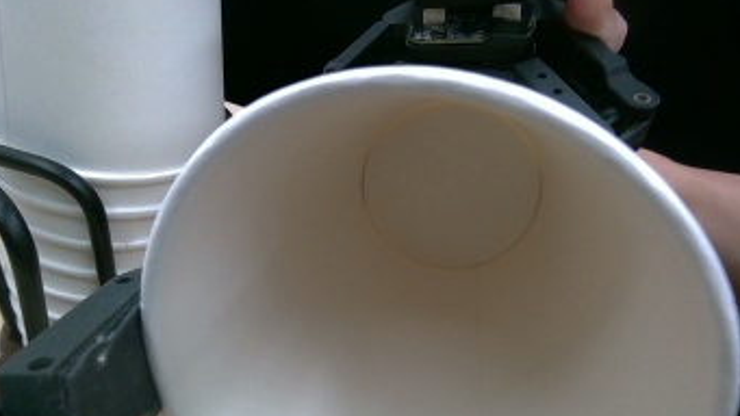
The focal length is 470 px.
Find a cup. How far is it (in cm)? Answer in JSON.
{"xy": [448, 317], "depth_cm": 14.1}
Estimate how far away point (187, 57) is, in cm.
15.6
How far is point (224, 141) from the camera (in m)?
0.065
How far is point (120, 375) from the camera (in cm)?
7.3
